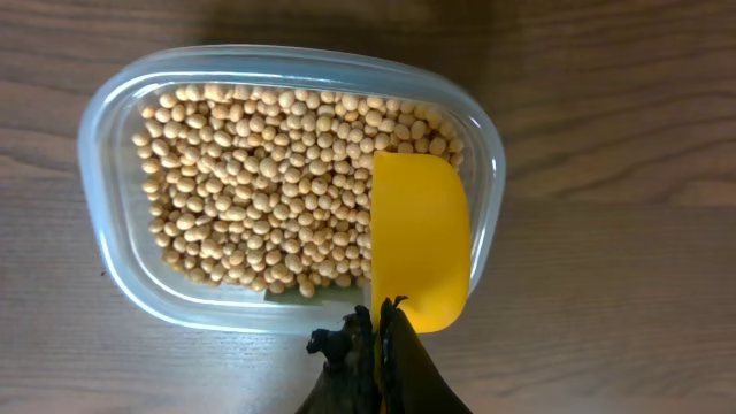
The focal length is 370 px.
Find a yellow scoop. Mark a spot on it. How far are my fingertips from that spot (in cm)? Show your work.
Where the fingertips would meet: pixel (363, 342), depth ≈ 9.5 cm
Yellow scoop: pixel (420, 222), depth ≈ 11.4 cm
Ahead = object depth - fingertip depth = 11.4 - 9.5 = 1.9 cm
Right of the fingertips ≈ 1.7 cm
Down from the fingertips ≈ -2.9 cm
Straight-line distance = √(ahead² + right² + down²) = √(1.9² + 1.7² + (-2.9)²) = 3.9 cm
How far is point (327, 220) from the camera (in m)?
0.176
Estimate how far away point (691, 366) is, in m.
0.310
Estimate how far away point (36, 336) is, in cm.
25.4
